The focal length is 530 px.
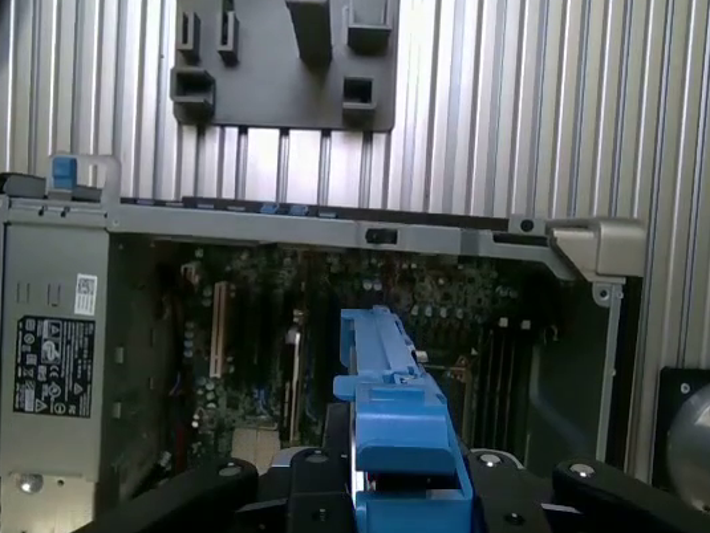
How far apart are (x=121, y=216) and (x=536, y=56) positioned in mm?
401

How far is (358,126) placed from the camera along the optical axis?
490mm

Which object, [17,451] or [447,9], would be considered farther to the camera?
[447,9]

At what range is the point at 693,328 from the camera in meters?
0.52

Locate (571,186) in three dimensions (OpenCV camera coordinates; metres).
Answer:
(0.206, -0.077, 0.505)

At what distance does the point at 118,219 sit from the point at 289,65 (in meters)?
0.24

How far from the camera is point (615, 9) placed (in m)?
0.50

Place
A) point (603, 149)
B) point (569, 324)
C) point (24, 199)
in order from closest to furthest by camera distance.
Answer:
point (24, 199) → point (569, 324) → point (603, 149)

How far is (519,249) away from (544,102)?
22.0cm

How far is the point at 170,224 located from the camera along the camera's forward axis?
0.32 metres

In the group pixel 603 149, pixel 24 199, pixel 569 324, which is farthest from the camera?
pixel 603 149

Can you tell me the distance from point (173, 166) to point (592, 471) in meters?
0.46

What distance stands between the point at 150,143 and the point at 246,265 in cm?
14.6

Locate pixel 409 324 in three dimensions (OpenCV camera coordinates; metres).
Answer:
(0.050, 0.053, 0.490)

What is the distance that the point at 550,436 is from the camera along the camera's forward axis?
1.499ft

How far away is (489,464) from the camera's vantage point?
0.375 feet

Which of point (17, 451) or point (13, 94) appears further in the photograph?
point (13, 94)

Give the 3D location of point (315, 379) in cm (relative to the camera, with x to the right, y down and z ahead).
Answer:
(-3.7, 10.5, 48.9)

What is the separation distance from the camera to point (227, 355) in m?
0.48

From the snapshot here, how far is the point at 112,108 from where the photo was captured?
48.2 cm

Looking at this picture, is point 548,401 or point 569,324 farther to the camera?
point 548,401

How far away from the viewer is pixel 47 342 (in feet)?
1.09

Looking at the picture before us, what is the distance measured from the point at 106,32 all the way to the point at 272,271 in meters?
0.27
